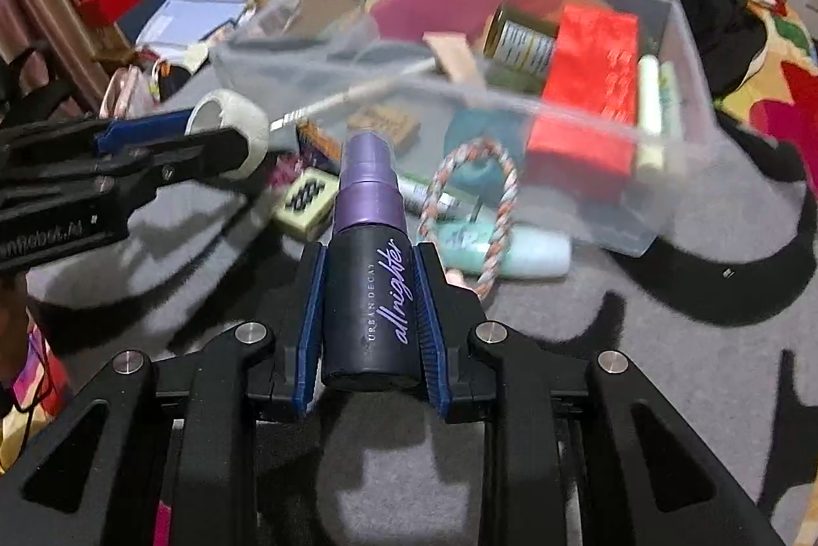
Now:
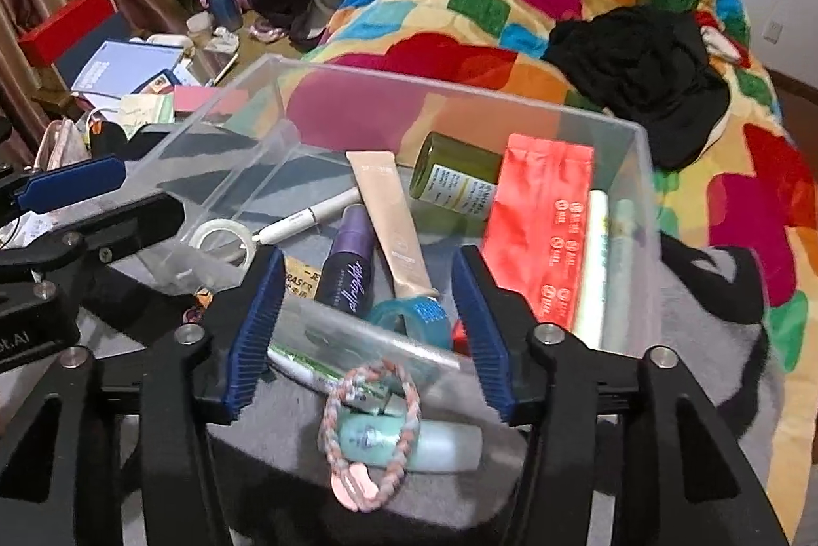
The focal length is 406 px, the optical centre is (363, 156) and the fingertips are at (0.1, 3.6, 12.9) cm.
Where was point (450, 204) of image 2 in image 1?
[519, 62]
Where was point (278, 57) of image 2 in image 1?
out of view
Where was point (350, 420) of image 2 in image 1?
[445, 227]
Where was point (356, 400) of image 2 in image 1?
[449, 209]
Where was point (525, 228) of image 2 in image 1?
[583, 69]
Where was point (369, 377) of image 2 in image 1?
[469, 155]
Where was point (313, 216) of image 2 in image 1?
[397, 77]
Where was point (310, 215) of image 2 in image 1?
[395, 76]
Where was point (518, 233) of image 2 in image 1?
[577, 72]
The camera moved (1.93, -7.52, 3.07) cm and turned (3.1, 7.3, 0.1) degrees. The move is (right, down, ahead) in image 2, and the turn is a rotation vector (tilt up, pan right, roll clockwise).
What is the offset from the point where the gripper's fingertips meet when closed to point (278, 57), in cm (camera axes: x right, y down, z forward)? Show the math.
In image 1: out of view, so can't triangulate
Depth ~ 28.0 cm
Right of the camera ~ -6.1 cm
Down from the camera ~ -7.1 cm
From the fingertips = (right, down, depth) - fingertips = (-6.1, -7.1, 28.0) - (0.1, 3.6, 12.9) = (-6.2, -10.7, 15.1) cm
Is that point where the fingertips would close? no
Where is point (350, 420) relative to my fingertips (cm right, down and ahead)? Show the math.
In image 1: (445, 227)
Lens distortion: too large to triangulate
Depth ~ 15.2 cm
Right of the camera ~ -0.6 cm
Down from the camera ~ 11.7 cm
From the fingertips = (right, down, depth) - fingertips = (-0.6, 11.7, 15.2) - (0.1, 3.6, 12.9) = (-0.7, 8.1, 2.3) cm
Is that point where the fingertips would close? no
